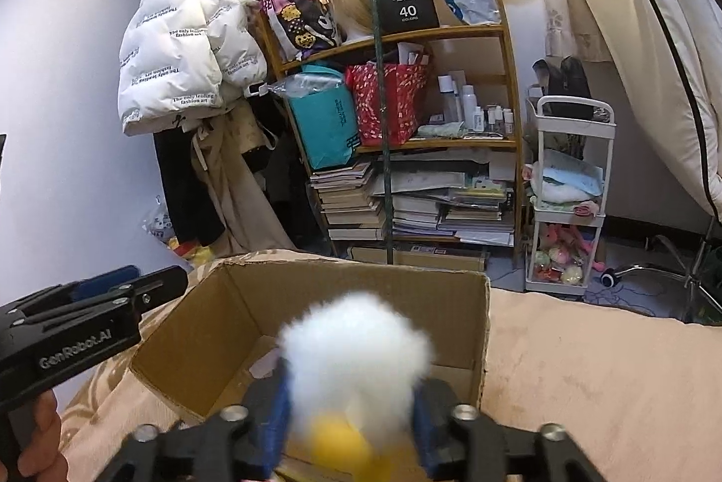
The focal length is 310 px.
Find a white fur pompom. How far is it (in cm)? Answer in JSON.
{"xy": [357, 358], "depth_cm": 9.4}
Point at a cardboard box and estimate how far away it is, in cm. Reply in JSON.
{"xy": [197, 360], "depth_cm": 26.0}
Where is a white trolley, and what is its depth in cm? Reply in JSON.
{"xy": [548, 214], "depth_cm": 62.6}
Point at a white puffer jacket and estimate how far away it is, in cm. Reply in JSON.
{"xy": [191, 57], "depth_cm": 55.4}
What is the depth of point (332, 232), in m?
1.124
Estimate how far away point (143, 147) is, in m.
0.945
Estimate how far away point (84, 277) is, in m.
0.848
